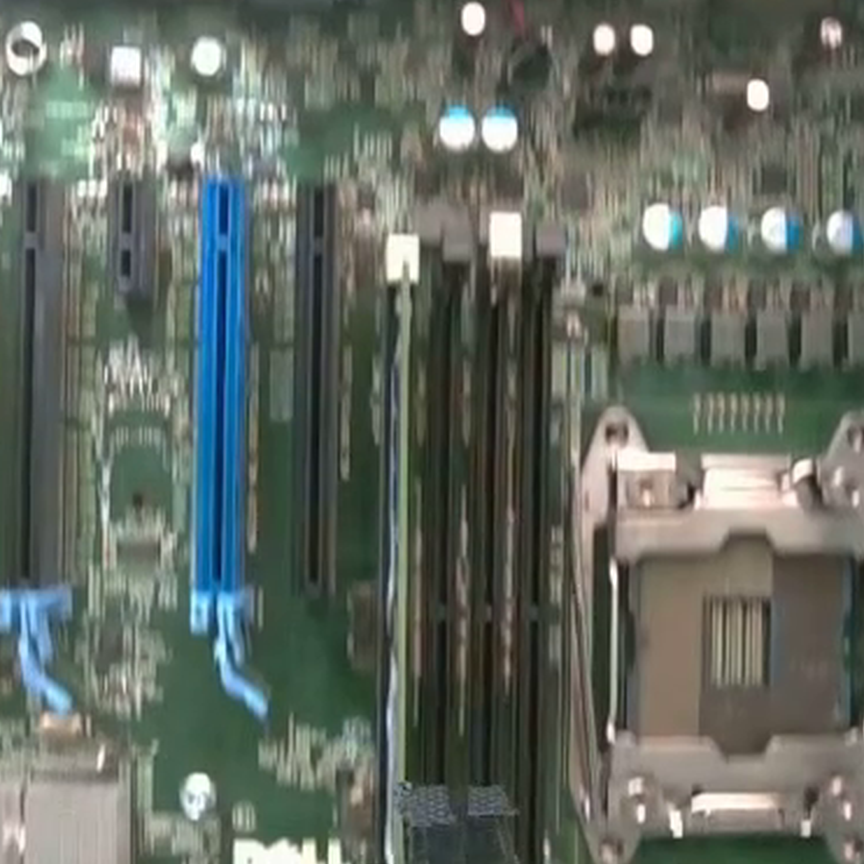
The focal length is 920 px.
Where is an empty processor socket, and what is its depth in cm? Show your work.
Location: (739, 650)
Opposite edges: (733, 832), (741, 455)
Size in the image = √((741 − 733)² + (832 − 455)²) = 377 px
Real size ≈ 8.4 cm
Depth = focal length × real size / size in the image = 920 × 8.4 / 377 = 20.5 cm
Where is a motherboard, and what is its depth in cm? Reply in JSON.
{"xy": [154, 487], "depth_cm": 20.4}
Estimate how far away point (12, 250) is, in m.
0.20
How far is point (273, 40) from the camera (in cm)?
20.6
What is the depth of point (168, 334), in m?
0.20
